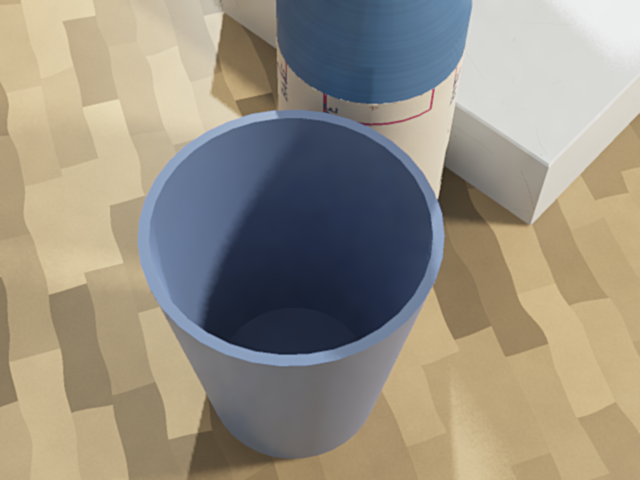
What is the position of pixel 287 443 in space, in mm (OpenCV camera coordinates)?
(-10, 64, 334)

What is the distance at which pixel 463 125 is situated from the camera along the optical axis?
391 mm

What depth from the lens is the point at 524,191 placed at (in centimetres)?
39.1

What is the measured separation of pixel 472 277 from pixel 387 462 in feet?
0.258

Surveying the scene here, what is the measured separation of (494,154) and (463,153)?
0.017 meters

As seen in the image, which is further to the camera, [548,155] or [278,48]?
[548,155]

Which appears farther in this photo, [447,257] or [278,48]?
[447,257]

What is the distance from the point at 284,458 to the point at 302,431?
34 millimetres

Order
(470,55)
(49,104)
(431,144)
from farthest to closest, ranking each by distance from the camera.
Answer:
(49,104), (470,55), (431,144)

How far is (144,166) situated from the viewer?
1.365ft

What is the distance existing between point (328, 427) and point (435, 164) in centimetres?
9.5

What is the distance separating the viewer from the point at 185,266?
321mm

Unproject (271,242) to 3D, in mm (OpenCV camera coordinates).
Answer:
(-16, 1, 350)

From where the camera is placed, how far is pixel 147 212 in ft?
0.952

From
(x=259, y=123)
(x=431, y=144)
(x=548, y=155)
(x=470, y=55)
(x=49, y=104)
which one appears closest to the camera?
(x=259, y=123)

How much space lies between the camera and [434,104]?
0.323m

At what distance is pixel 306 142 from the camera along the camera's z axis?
31.6cm

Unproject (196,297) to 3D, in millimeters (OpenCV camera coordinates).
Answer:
(-39, 18, 335)

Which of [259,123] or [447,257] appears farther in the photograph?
[447,257]

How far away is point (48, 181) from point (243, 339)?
0.345 ft

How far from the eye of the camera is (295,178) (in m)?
0.328

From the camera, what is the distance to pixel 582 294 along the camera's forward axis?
0.387 meters

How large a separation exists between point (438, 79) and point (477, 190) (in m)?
0.105
